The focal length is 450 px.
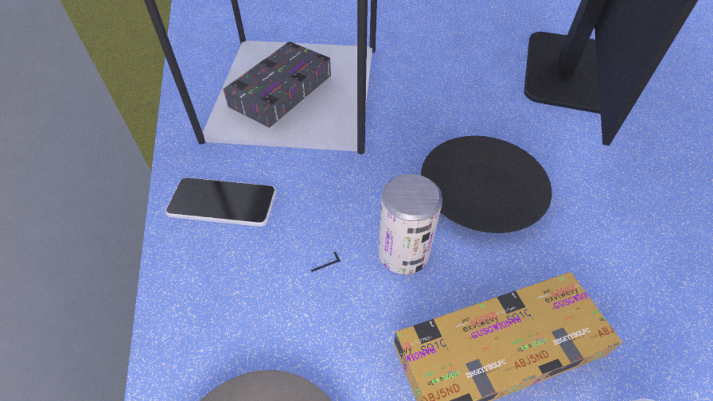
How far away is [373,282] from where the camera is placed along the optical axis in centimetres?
55.5

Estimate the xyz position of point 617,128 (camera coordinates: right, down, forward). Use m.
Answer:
(0.315, -0.087, 0.539)

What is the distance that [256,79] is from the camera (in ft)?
2.403

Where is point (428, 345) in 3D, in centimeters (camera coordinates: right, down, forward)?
(7.5, 15.1, 46.5)

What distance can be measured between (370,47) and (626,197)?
51.0 centimetres

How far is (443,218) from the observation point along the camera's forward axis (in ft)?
2.022

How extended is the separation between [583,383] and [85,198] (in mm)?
1017

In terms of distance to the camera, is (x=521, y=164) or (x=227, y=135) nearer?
(x=521, y=164)

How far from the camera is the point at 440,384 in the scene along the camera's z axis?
441 millimetres

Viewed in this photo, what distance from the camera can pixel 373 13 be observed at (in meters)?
0.802

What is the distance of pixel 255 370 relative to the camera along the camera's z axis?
48.8 cm

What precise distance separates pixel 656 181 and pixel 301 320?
21.67 inches

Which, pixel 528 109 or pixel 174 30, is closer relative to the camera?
pixel 528 109

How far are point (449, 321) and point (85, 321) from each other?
79.8 cm

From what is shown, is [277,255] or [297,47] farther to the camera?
[297,47]

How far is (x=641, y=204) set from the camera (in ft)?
2.069

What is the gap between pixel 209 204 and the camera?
0.622m

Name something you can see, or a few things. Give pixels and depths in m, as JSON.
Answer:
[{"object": "monitor", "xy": [619, 53], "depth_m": 0.578}, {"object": "box", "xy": [504, 343], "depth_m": 0.467}, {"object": "phone", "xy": [222, 201], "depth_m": 0.625}, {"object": "plate", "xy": [488, 184], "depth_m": 0.650}]
